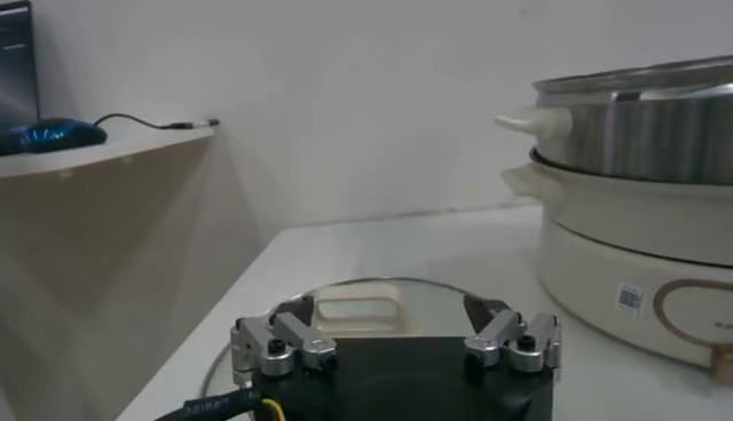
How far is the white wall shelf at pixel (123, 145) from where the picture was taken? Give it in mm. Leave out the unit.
458
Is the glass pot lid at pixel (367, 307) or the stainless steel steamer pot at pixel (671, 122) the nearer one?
stainless steel steamer pot
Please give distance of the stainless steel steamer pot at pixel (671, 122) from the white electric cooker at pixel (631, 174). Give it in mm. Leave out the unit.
41
